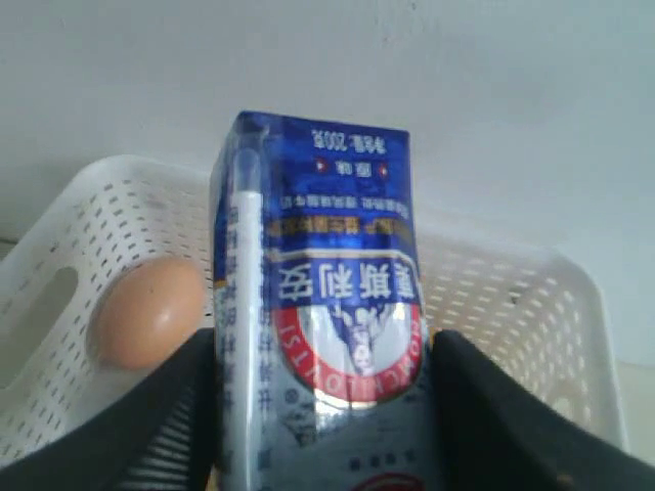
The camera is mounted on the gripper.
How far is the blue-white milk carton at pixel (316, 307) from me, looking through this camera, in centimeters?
8.9
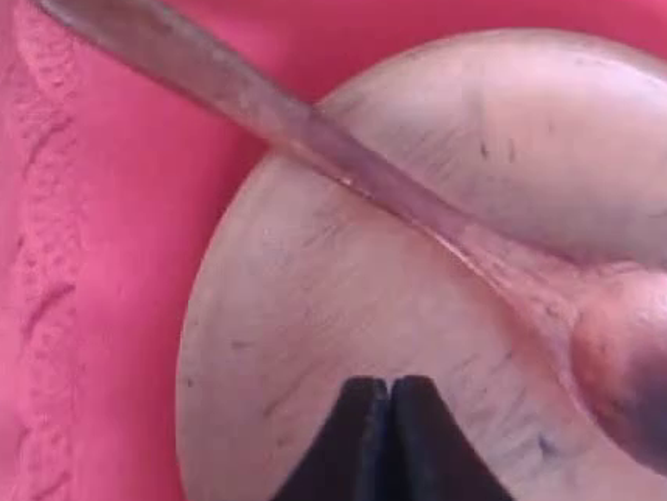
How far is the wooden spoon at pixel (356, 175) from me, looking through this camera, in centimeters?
16.4
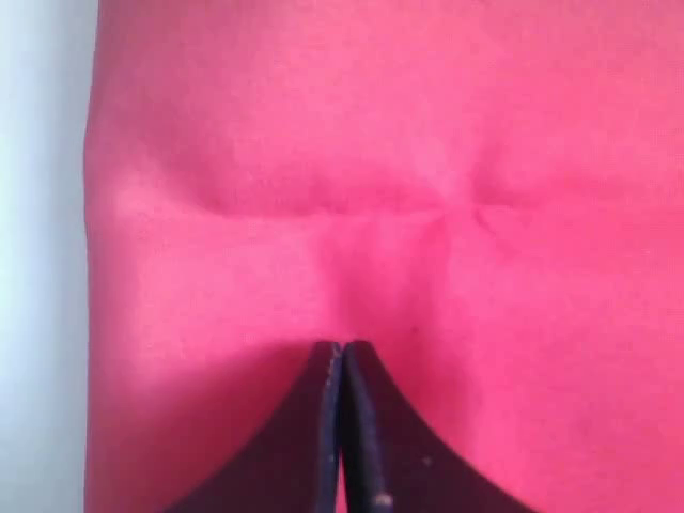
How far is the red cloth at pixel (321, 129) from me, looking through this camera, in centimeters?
11.3
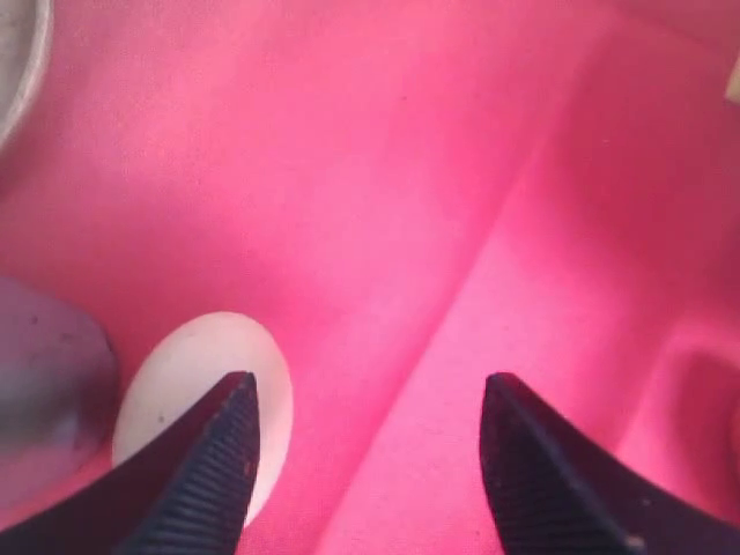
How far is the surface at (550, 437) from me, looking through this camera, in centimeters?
8.9
